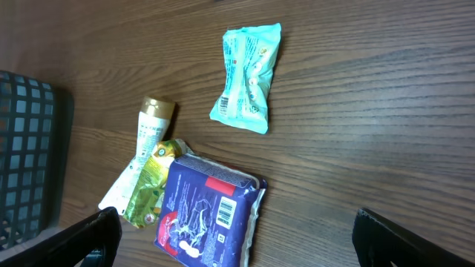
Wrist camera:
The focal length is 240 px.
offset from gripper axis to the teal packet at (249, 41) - right: 1.6 cm; up: 5.0 cm
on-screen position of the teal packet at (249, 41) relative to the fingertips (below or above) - above
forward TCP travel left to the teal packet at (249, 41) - 23.8 cm
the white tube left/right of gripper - left
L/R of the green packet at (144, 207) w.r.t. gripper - left
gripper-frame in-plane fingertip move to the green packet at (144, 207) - left: 13.1 cm; down: 16.9 cm
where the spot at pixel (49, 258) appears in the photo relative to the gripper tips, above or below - below
